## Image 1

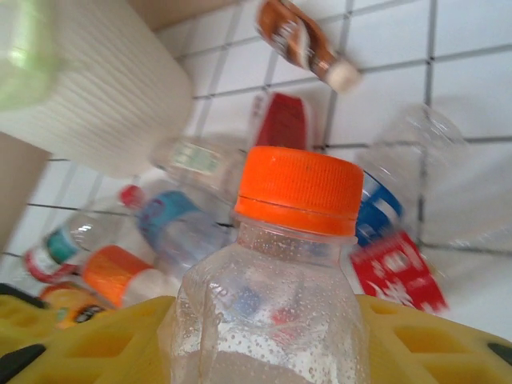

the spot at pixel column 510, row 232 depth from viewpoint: 241 mm
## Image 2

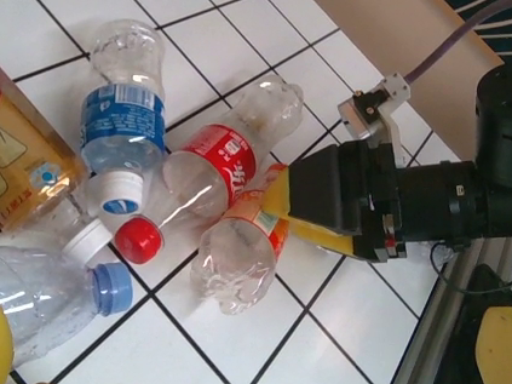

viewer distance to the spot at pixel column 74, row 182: 298 mm
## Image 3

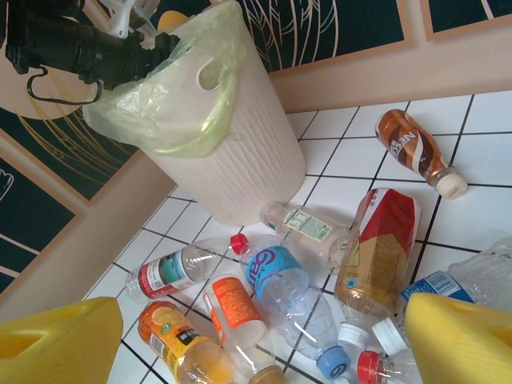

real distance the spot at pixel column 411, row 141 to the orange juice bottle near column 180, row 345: 408 mm
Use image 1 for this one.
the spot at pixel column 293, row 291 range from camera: 66 mm
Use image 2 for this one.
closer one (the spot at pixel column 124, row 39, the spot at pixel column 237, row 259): the spot at pixel column 237, row 259
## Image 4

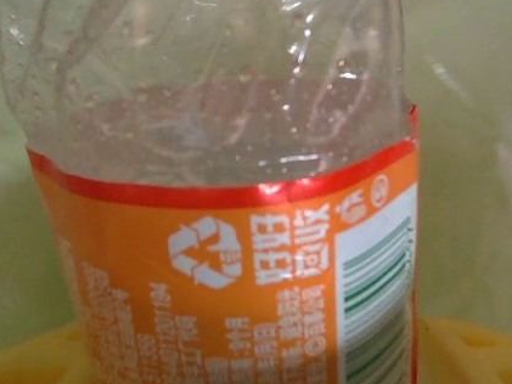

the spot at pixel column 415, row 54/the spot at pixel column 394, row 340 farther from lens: the spot at pixel column 415, row 54
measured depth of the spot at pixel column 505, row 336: 79 mm
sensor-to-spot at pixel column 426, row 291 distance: 218 mm
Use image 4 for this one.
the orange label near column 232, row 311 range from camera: 55 mm
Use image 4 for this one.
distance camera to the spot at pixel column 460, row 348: 76 mm
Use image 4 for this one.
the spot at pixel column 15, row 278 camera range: 279 mm
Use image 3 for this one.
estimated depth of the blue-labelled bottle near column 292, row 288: 372 mm
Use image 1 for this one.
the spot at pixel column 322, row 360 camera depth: 63 mm
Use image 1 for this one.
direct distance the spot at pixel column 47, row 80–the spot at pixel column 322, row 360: 379 mm
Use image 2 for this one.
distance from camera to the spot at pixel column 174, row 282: 368 mm
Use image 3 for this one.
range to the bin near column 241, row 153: 467 mm
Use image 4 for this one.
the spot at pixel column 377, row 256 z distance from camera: 60 mm
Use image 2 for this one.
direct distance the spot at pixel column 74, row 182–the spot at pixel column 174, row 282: 115 mm
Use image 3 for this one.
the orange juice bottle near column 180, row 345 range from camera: 390 mm
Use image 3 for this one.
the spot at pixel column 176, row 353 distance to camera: 384 mm
